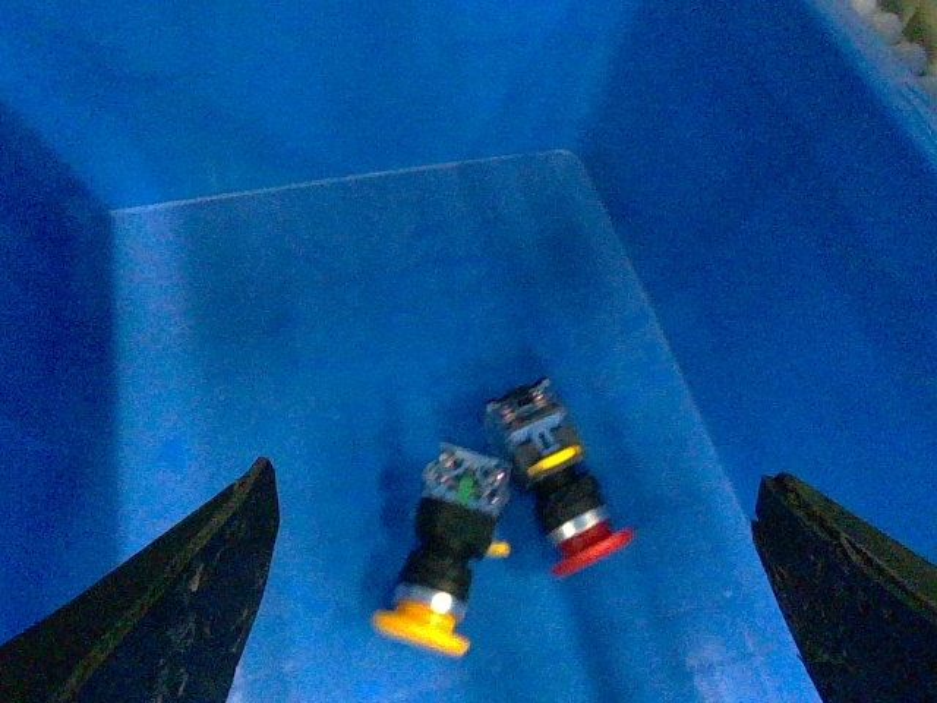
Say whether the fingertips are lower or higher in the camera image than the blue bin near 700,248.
lower

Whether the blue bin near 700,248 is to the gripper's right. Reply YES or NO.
YES

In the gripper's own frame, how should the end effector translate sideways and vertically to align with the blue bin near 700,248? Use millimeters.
right: 106 mm and down: 27 mm

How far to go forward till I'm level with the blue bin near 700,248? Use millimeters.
approximately 200 mm

